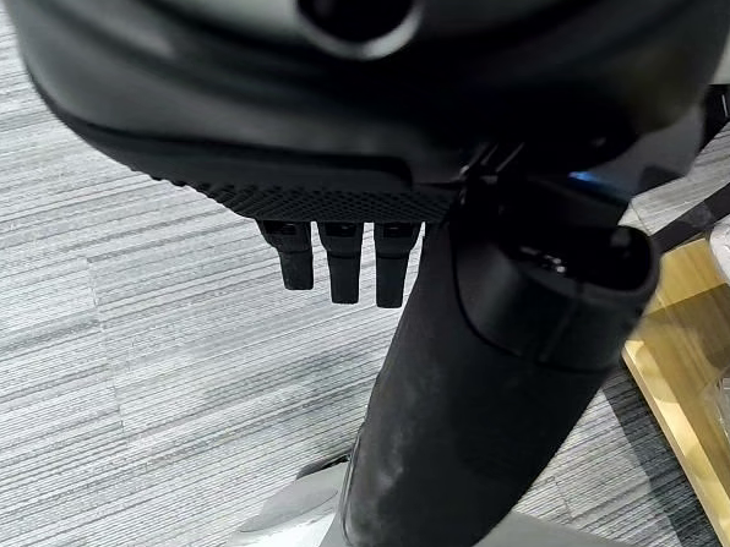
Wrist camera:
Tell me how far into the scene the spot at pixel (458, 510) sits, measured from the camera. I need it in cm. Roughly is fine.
8 centimetres.

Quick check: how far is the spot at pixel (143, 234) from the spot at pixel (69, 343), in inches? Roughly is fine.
7 inches.

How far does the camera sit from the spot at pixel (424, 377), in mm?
75 millimetres.

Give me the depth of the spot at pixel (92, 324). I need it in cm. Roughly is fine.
53 centimetres.

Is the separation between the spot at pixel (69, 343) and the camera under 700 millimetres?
Yes.

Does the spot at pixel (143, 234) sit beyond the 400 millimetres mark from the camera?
Yes.

